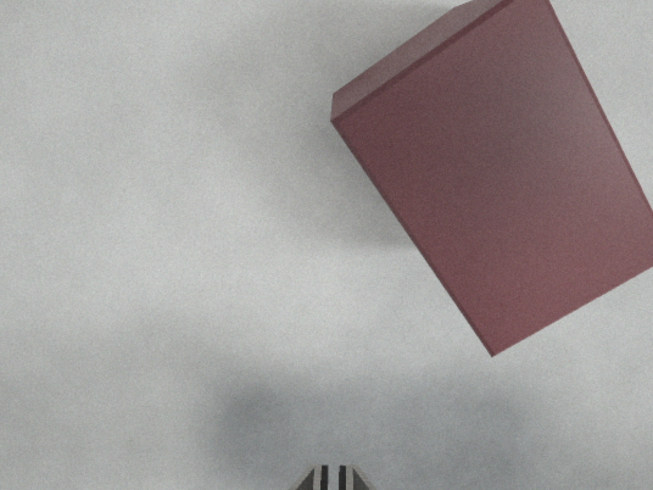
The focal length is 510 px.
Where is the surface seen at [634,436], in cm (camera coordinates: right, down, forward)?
(13.4, 8.3, 21.7)

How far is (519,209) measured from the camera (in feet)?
0.348

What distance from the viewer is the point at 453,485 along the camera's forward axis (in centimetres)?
22.8

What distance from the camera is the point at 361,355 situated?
0.205 metres

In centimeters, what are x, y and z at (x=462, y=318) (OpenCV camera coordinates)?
(5.3, 2.9, 19.8)

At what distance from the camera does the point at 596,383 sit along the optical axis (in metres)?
0.208

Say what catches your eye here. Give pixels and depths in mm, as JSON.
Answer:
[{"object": "block", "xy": [502, 165], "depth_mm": 103}]

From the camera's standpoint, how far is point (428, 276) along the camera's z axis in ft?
0.629

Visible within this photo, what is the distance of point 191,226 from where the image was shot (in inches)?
7.34

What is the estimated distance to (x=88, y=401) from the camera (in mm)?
215

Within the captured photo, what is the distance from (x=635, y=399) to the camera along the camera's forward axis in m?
0.210

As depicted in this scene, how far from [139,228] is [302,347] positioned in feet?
0.251

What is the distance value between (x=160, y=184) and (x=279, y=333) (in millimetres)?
72
